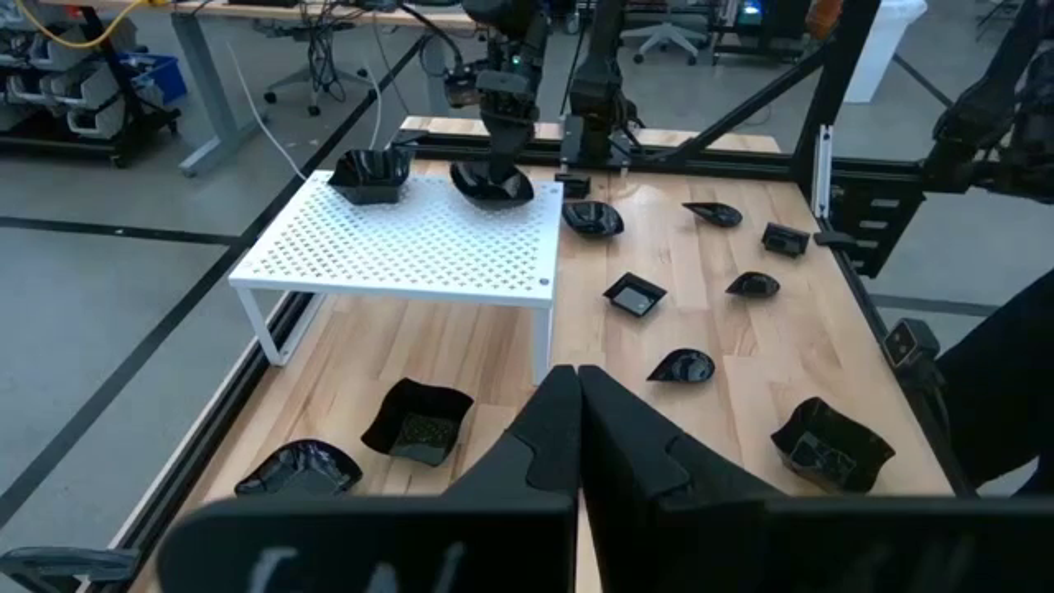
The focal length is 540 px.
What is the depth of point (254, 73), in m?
3.356
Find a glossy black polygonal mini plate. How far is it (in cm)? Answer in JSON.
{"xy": [308, 468], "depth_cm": 48.4}
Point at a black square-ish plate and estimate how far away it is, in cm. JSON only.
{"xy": [835, 453], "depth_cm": 50.3}
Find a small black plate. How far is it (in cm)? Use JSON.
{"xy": [634, 295], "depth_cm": 70.0}
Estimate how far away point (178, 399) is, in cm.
159.6
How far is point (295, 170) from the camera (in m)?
2.608
